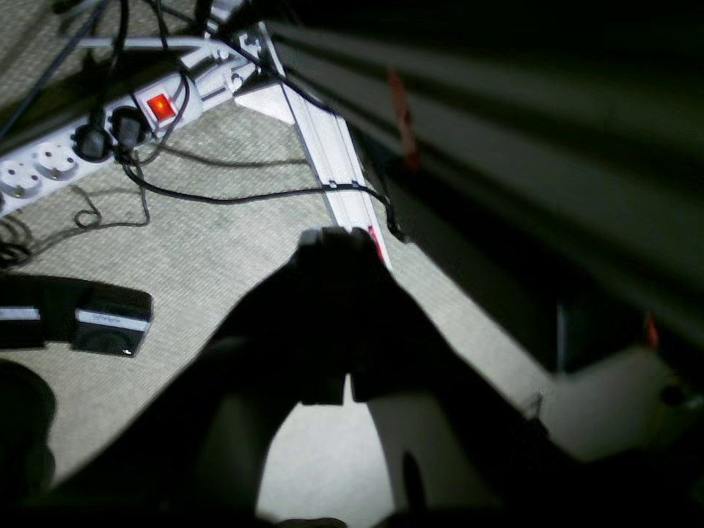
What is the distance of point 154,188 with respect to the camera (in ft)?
1.828

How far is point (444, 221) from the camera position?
0.163m

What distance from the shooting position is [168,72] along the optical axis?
0.429m

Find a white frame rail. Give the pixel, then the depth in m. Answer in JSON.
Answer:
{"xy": [336, 161], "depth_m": 0.590}

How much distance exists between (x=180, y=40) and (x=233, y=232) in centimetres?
28.9

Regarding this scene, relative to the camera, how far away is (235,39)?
440 mm

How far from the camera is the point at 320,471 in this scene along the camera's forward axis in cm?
106.9

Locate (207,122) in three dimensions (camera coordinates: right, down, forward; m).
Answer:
(-0.201, -0.196, 0.545)

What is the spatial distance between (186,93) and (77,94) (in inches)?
5.81

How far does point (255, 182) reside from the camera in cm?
61.5

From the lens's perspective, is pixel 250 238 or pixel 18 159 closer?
pixel 18 159

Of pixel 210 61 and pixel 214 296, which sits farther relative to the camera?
pixel 214 296

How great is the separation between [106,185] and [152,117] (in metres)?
0.173

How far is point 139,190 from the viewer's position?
559mm

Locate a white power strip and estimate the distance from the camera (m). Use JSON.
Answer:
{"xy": [44, 165], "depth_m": 0.422}

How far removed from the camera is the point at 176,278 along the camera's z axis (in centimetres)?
65.3

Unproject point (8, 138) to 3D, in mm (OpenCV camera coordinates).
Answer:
(-383, -139, 420)

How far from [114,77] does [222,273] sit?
0.339 m

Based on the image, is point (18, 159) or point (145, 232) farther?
point (145, 232)
